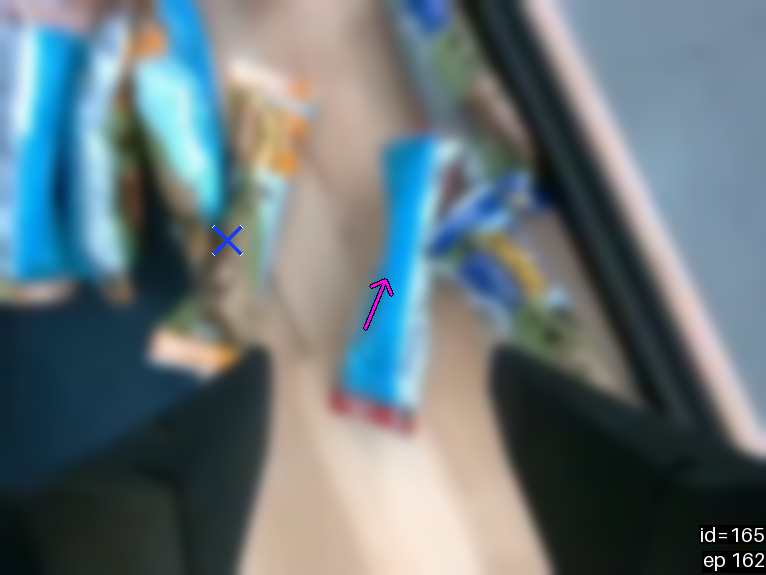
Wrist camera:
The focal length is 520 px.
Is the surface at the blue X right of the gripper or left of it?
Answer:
Easy: left.
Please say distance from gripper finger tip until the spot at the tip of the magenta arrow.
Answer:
The spot at the tip of the magenta arrow is 97 millimeters away.
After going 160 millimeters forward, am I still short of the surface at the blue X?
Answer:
No
